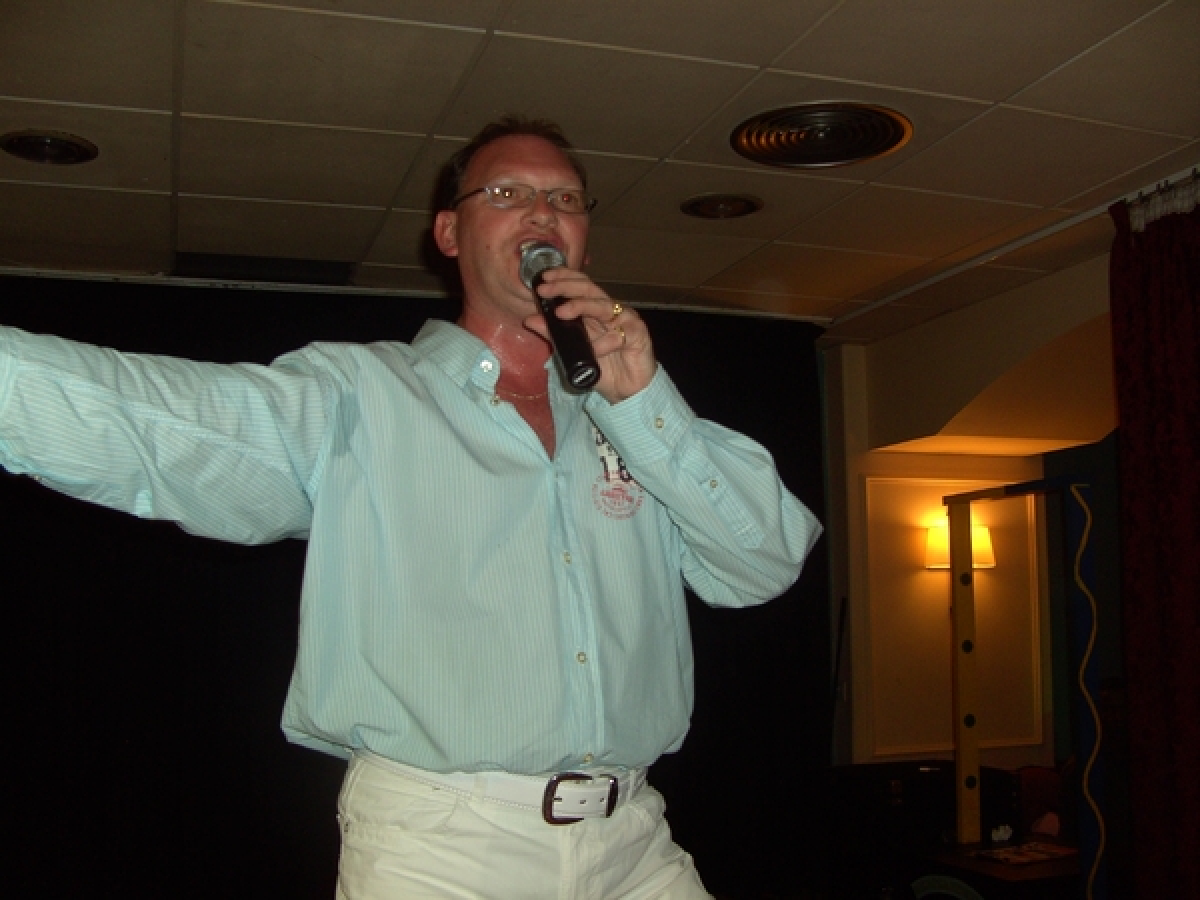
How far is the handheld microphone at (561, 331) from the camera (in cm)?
136.3
